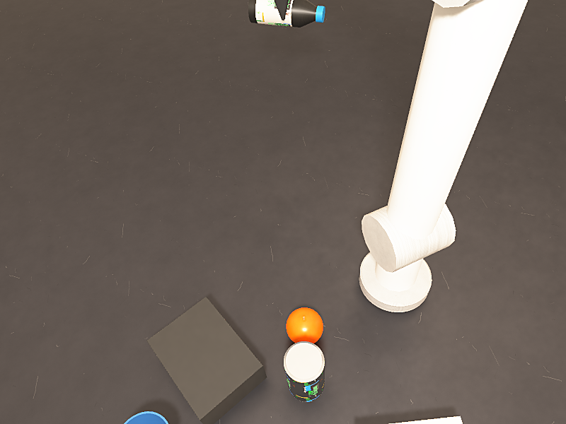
1. What distance separates the bottle at x=293, y=16 from the camera?
A. 420 millimeters B. 842 millimeters
B
2. Tell me the distance from the camera to the surface at x=59, y=139.
A. 2310 millimeters B. 1260 millimeters
B
3. Depth to the can at x=305, y=371, please.
A. 672 millimeters B. 1361 millimeters
A
